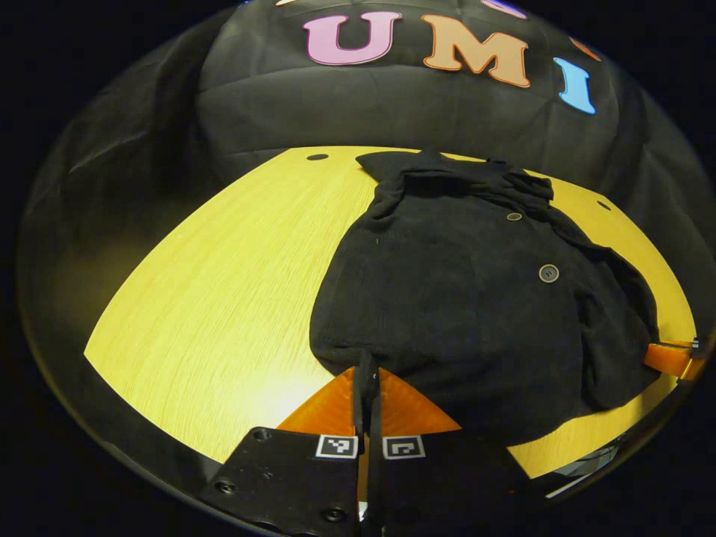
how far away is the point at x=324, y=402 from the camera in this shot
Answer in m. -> ~0.097 meters
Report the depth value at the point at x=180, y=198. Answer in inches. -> ~23.8 inches
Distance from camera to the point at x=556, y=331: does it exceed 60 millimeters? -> yes
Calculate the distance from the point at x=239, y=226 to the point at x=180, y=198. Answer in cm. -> ~58.7 centimeters
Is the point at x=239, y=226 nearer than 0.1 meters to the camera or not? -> no
